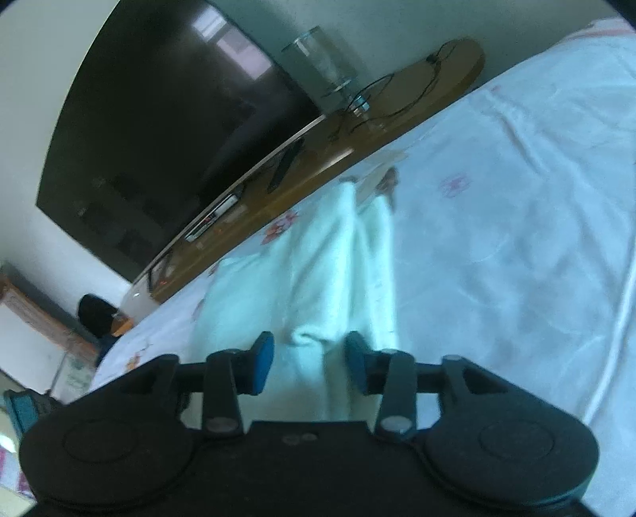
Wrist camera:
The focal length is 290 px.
Point [200, 247] appears at a camera distance of 97.6 cm.
Relative to the camera, point [530, 190] sits at a depth of 14.7 cm.
The distance from the camera to point [359, 72] is 77.4 cm.
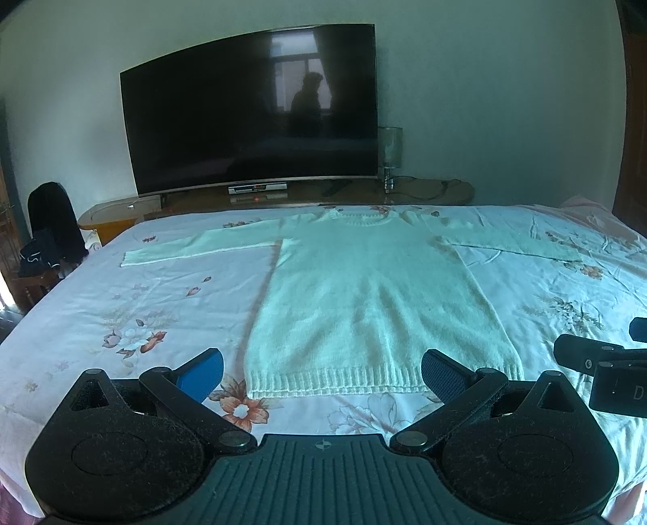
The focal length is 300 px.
Point [373, 101] appears at a camera distance of 103.1 cm.
Relative to the camera, point [170, 204] sits at a depth of 127.6 cm.
The distance from the camera to point [211, 94] is 102.5 cm.
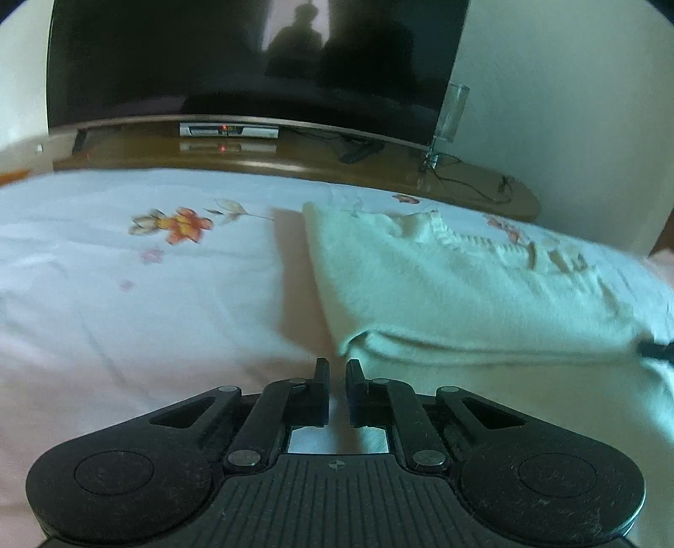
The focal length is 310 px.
Point [276, 310] appears at a camera distance of 16.4 cm.
Relative to the camera, point [347, 265] sits at a depth of 19.8 cm.
The distance from the camera to point [224, 406] is 8.0 cm.
